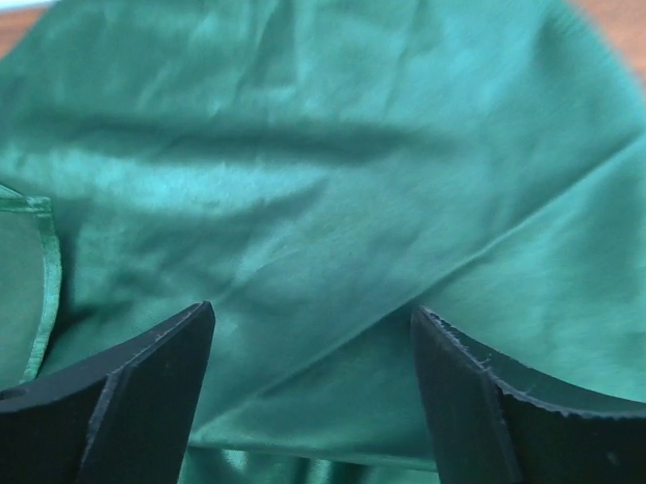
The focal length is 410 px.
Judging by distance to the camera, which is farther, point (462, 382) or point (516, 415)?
point (462, 382)

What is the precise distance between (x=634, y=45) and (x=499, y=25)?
0.162 ft

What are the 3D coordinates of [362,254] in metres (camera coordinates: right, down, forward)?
(0.017, 0.006, 0.177)

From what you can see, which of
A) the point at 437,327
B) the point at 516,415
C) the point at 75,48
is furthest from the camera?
the point at 75,48

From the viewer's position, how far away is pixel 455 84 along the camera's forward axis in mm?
167

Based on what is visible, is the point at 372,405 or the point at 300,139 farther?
the point at 300,139

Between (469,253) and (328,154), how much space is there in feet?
0.245

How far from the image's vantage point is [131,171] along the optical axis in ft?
0.678

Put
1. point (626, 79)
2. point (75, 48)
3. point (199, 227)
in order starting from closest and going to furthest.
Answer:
point (626, 79), point (199, 227), point (75, 48)

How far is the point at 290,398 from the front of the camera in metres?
0.167

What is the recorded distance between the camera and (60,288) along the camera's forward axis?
21.7 cm

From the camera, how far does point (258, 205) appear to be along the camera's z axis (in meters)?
0.190

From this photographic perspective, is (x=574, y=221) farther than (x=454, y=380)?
Yes

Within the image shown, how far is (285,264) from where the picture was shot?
0.613 feet

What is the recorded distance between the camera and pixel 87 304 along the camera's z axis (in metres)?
0.212

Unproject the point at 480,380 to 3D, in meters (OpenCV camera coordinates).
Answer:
(0.032, 0.028, 0.081)

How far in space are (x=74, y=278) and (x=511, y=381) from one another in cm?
21.9

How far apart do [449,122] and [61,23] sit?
0.702 ft

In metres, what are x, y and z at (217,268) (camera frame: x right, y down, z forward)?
(-0.050, 0.013, 0.196)

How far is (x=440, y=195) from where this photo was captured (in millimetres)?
169

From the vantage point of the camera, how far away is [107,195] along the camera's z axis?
0.702 feet

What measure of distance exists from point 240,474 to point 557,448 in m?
0.164

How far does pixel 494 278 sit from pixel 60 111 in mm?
234
